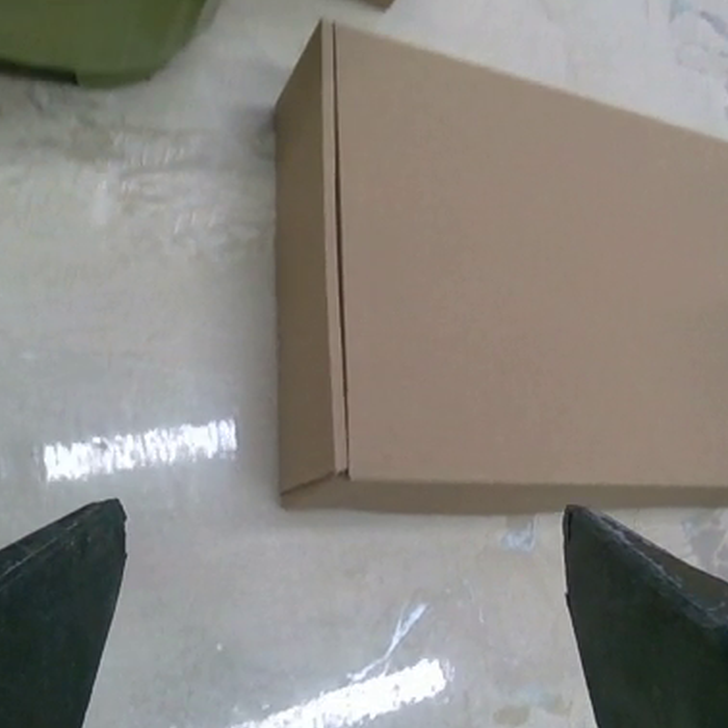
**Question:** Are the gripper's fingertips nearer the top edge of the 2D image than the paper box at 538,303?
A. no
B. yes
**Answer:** A

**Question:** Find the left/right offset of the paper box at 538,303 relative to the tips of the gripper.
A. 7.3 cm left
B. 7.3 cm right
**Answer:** B

